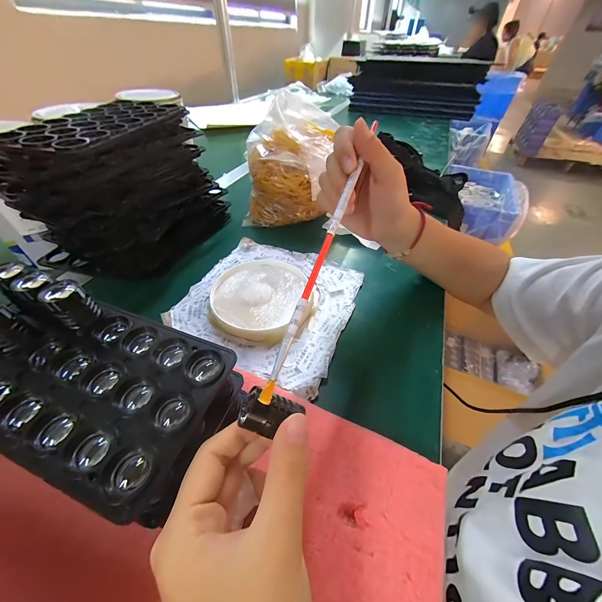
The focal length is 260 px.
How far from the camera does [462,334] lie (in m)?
0.886

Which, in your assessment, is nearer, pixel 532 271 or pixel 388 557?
pixel 388 557

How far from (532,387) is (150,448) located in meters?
0.937

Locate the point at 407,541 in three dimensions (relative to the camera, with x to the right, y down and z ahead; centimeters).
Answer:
(6.9, 15.6, 16.8)

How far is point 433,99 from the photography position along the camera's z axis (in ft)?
3.281

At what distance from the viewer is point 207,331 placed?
0.950 ft

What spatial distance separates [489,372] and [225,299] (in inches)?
34.08

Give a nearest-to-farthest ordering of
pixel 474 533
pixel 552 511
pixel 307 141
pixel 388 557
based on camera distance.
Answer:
1. pixel 388 557
2. pixel 552 511
3. pixel 474 533
4. pixel 307 141

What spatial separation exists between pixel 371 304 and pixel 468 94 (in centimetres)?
119.6

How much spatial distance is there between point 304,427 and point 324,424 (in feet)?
0.292

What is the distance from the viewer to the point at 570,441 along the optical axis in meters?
0.221

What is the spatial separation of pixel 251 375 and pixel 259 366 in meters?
0.017

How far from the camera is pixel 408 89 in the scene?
102.0 centimetres

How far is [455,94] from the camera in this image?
99.9 cm

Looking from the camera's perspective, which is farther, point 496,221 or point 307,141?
point 496,221

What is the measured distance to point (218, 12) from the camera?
101.7cm

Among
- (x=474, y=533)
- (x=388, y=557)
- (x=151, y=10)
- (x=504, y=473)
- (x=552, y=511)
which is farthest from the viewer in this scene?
(x=151, y=10)

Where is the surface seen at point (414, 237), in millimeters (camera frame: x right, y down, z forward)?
(122, -68, 277)

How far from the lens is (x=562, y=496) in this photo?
0.185 metres

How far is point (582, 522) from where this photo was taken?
175mm

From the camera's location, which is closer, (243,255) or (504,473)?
(504,473)

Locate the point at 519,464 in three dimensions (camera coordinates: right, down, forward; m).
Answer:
(0.206, 0.155, 0.243)
